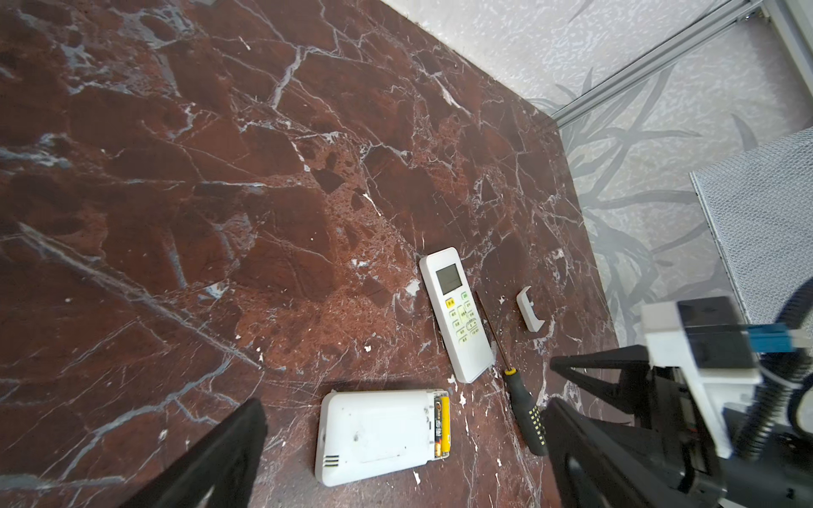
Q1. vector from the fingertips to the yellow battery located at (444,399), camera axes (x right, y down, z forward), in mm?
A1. (39, 80, 179)

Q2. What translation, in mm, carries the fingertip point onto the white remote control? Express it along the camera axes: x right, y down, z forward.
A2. (67, 40, 210)

